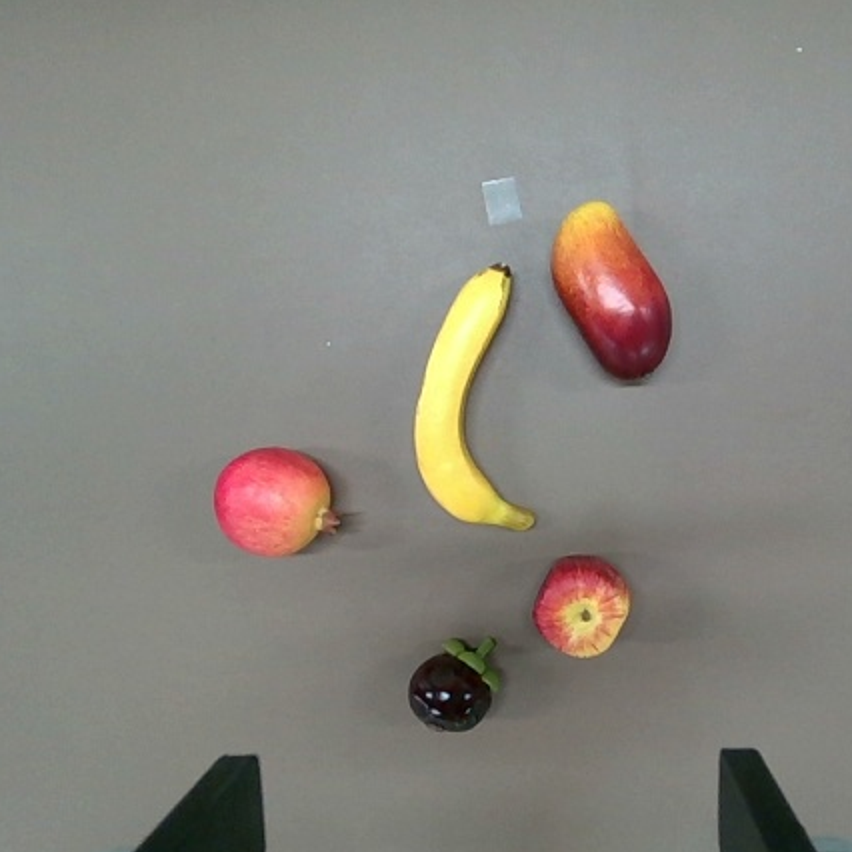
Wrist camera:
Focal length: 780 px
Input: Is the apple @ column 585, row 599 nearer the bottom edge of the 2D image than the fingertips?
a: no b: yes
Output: a
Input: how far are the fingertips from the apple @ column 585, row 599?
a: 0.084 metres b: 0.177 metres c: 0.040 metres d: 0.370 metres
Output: d
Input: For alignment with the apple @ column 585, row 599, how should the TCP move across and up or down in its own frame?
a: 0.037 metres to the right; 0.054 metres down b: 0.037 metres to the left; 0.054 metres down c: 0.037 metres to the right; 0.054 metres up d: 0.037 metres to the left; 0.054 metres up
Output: a
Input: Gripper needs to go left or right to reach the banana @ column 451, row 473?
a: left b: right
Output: a
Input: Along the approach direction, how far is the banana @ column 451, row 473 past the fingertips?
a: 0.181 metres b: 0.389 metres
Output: b
